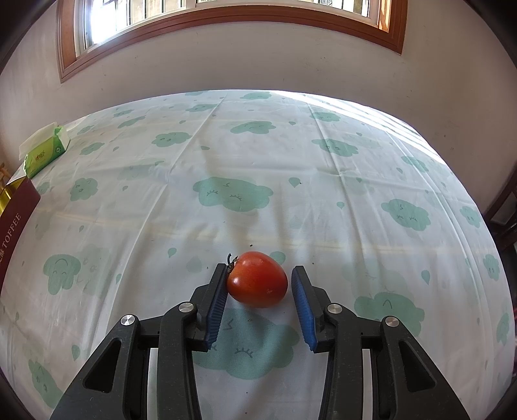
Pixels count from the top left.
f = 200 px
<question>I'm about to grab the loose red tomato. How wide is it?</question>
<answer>about 3.2 cm</answer>
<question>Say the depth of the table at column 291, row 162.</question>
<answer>about 21.4 cm</answer>
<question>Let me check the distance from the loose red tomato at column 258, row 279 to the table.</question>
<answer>about 15.3 cm</answer>
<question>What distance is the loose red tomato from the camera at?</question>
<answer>about 10.0 cm</answer>
